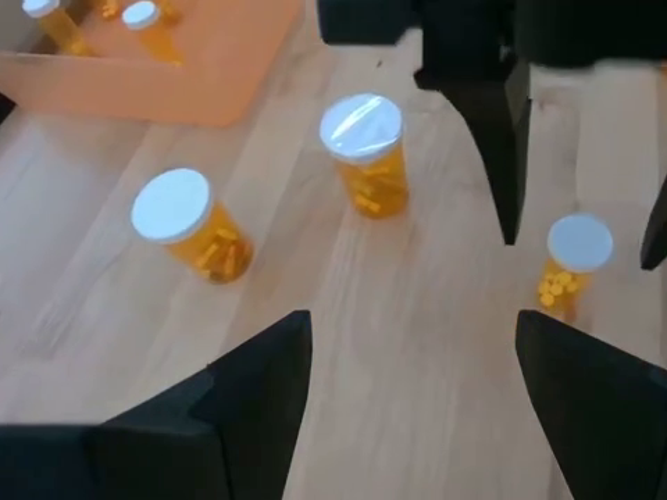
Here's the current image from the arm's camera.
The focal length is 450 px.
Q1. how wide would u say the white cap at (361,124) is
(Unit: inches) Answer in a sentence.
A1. The white cap at (361,124) has a width of 2 in.

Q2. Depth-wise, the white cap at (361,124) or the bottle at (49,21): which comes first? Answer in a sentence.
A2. In this photo, of the white cap at (361,124) and the bottle at (49,21), the one closer to the camera is the white cap.

